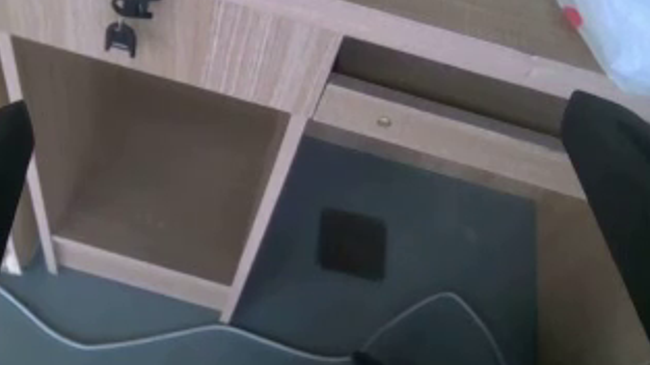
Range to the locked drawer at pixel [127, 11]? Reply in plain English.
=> Looks like 43.1 centimetres.
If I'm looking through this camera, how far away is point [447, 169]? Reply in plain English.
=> I'd estimate 119.7 centimetres.
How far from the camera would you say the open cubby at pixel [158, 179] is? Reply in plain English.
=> 86.5 centimetres, roughly.
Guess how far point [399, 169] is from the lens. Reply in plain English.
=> It's roughly 116.4 centimetres from the lens.
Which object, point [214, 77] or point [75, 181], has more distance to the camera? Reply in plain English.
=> The more distant is point [75, 181].
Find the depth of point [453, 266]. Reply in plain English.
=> Close to 108.2 centimetres.
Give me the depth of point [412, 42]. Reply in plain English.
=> Point [412, 42] sits about 43.7 centimetres away.
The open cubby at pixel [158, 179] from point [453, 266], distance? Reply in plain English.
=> The distance is about 47.8 centimetres.
